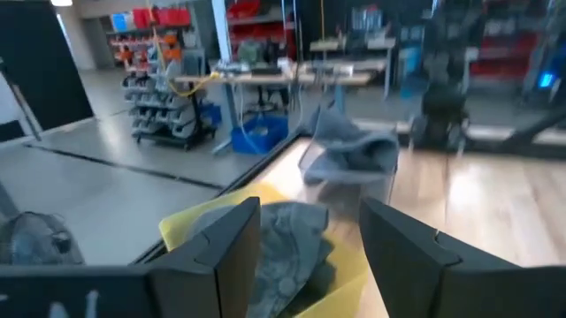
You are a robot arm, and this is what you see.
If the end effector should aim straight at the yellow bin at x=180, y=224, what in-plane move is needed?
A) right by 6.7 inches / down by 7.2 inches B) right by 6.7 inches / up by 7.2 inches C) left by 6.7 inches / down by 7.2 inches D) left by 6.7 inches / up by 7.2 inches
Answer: C) left by 6.7 inches / down by 7.2 inches
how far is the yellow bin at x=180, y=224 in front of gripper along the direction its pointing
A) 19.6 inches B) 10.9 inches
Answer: B) 10.9 inches
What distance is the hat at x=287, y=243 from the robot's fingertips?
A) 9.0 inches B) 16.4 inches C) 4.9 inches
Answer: A) 9.0 inches
